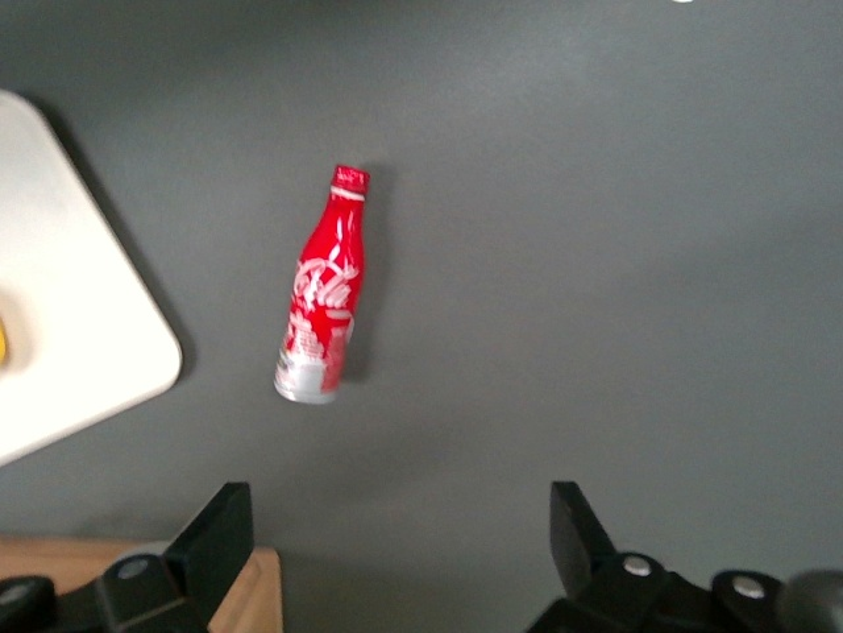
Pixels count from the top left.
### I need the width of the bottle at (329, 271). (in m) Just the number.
0.048

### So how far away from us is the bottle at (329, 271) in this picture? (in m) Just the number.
0.376

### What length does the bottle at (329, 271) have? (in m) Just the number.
0.184

